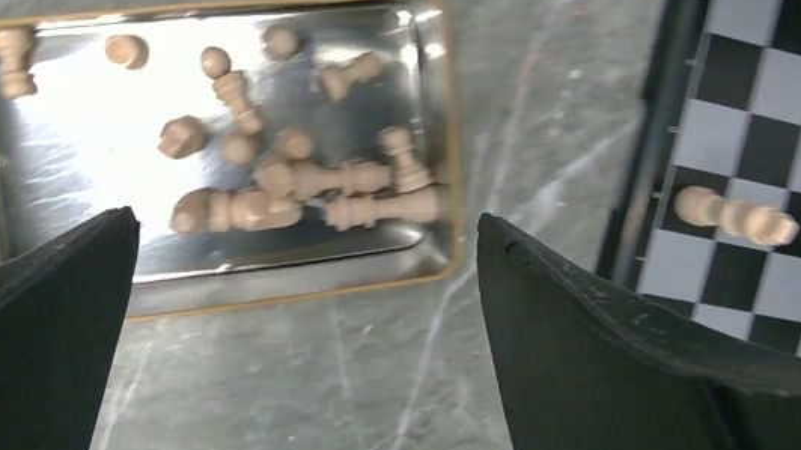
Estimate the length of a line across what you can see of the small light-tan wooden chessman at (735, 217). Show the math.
Actual size ≈ 5.5 cm
Endpoints: (674, 199), (796, 235)
Size in pixels = √((796 − 674)² + (235 − 199)²) = 127 px
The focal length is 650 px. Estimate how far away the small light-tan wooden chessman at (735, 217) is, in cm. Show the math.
Depth = focal length × actual size ÷ size in pixels = 650 × 5.5 ÷ 127 = 28.1 cm
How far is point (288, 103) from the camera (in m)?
0.291
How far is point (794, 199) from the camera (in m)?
0.314
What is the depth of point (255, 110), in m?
0.282
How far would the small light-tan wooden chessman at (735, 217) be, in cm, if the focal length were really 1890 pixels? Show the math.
Depth = focal length × actual size ÷ size in pixels = 1890 × 5.5 ÷ 127 = 81.9 cm
